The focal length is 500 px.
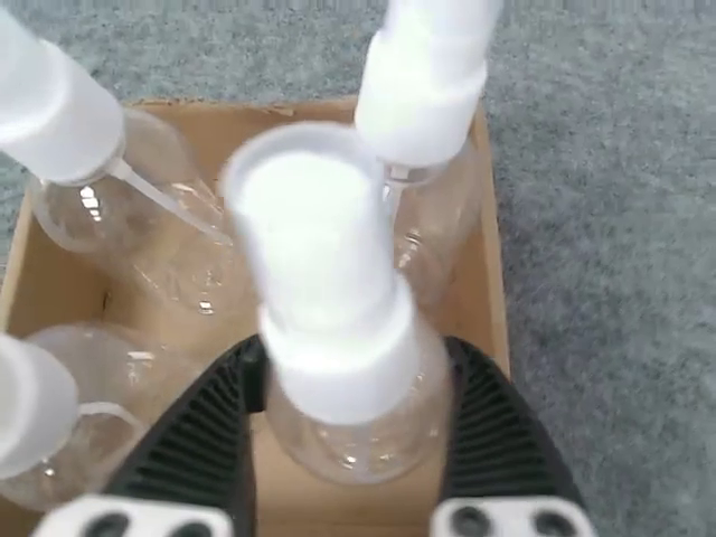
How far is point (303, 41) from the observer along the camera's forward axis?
26.7 cm

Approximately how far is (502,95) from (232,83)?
5.43 inches

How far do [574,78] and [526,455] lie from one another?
0.226 meters

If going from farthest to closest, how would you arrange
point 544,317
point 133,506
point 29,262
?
point 544,317
point 29,262
point 133,506

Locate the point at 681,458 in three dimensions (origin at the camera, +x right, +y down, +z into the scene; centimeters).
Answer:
(11.6, 7.0, 18.6)

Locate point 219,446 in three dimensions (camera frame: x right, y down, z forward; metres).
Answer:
(-0.029, 0.034, 0.097)

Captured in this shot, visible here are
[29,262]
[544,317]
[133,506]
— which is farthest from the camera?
[544,317]

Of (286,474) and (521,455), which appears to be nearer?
(521,455)

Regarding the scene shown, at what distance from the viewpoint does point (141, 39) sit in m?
0.270

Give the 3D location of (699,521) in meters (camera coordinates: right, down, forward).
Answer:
(0.118, 0.090, 0.179)

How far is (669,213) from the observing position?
22.8 centimetres

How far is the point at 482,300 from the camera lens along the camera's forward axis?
0.163 metres

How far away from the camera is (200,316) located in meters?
0.211

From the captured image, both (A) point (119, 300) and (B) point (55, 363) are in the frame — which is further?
(A) point (119, 300)

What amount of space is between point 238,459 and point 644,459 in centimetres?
16.0

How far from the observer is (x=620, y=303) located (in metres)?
0.212

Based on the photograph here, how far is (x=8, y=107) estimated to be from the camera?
0.294 ft

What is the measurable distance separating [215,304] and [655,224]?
0.195 meters

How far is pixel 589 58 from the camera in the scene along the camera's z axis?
0.264 metres

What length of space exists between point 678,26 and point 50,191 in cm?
30.0

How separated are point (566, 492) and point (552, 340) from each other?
129 millimetres

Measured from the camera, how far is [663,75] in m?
0.257

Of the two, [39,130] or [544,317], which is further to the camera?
[544,317]
